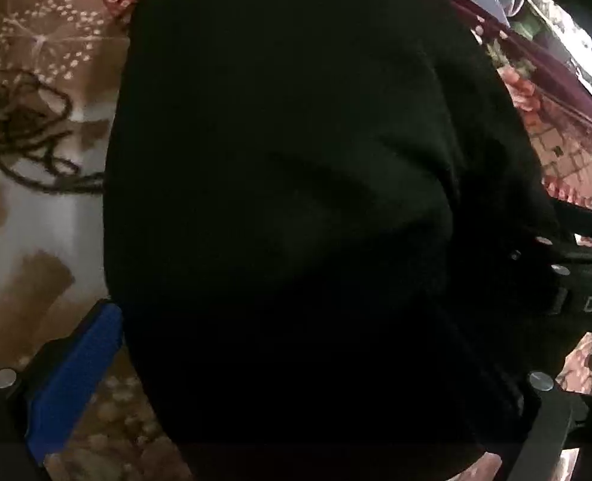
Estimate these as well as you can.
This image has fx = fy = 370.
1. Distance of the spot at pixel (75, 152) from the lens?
19.5 cm
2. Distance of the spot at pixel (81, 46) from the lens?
21.6 cm
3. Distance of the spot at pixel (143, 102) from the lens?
13.7 cm
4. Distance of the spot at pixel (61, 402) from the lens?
7.0 cm
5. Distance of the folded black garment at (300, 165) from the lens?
12.3 cm
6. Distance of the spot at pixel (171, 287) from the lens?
11.9 cm
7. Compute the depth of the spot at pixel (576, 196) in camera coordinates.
31.0 cm
